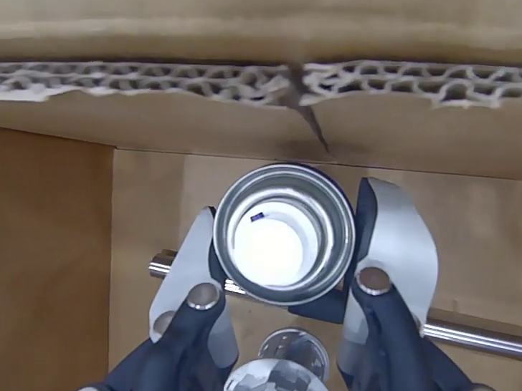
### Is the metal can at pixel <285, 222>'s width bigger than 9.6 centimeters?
Nope.

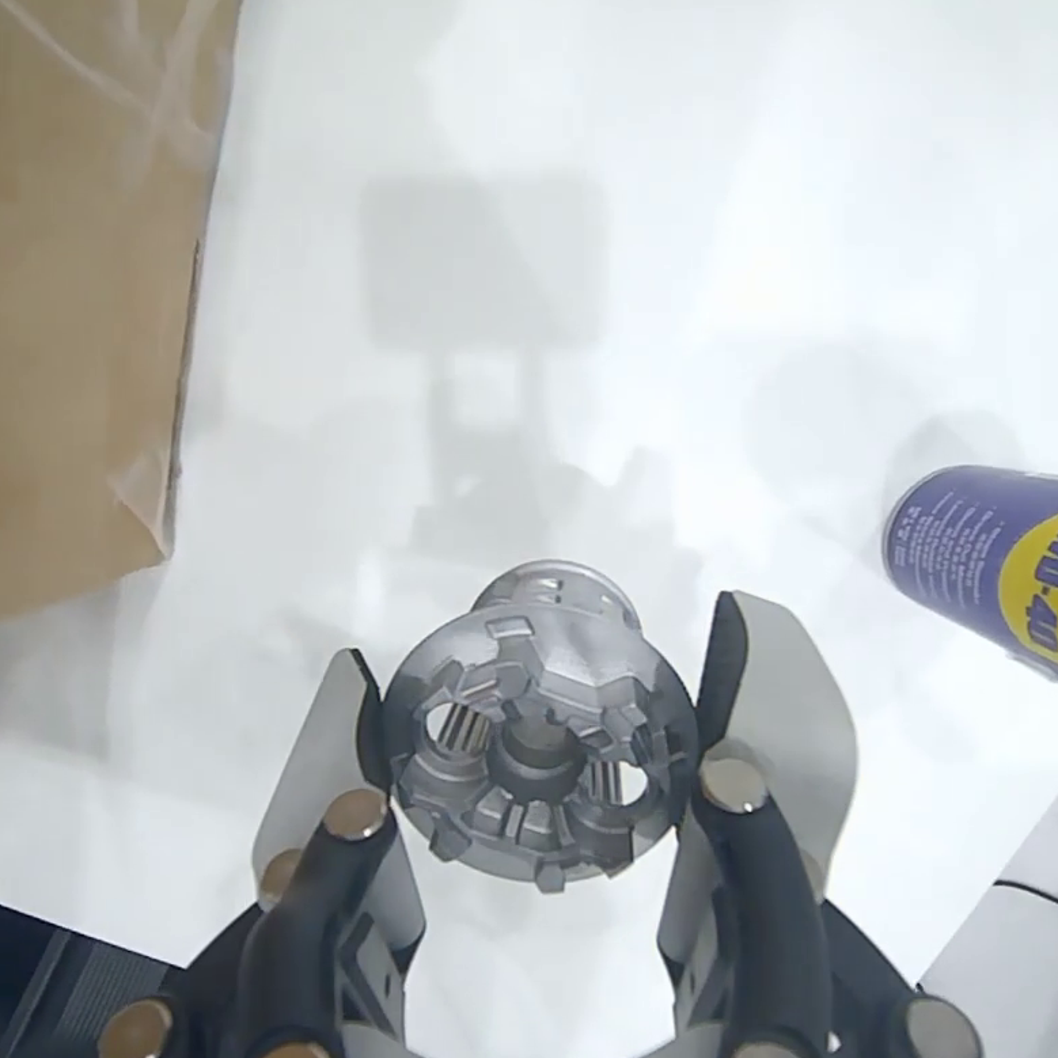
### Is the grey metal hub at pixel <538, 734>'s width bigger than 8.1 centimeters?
Nope.

